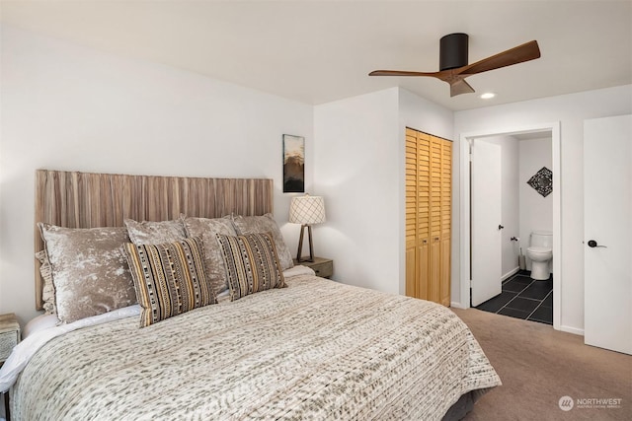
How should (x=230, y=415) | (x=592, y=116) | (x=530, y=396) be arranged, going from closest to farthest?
(x=230, y=415), (x=530, y=396), (x=592, y=116)

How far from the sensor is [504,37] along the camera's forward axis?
2.24 m

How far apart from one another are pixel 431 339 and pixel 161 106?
2.56 m

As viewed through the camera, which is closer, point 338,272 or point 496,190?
point 338,272

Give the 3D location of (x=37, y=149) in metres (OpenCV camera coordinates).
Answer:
(-1.77, -0.39, 2.19)

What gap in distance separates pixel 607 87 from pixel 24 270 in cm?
499

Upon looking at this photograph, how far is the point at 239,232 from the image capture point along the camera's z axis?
110 inches

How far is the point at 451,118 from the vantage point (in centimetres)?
421

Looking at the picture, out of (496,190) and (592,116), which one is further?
(496,190)

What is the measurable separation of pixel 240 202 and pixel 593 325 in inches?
137

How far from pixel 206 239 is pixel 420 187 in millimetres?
2284

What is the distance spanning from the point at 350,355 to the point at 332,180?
2580 millimetres

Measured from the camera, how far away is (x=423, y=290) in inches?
147

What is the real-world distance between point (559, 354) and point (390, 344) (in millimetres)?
2341

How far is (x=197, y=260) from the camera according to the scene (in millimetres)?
2207

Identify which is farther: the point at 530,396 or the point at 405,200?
the point at 405,200

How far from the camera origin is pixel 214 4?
1.87 meters

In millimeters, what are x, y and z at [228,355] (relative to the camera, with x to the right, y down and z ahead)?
(-383, 636, 1511)

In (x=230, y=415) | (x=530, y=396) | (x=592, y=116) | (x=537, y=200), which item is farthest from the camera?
(x=537, y=200)

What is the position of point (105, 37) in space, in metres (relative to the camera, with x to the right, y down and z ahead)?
(-1.38, -1.13, 2.25)

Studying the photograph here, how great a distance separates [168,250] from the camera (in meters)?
2.10

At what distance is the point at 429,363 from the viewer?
5.57ft

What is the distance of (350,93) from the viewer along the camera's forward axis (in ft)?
11.5
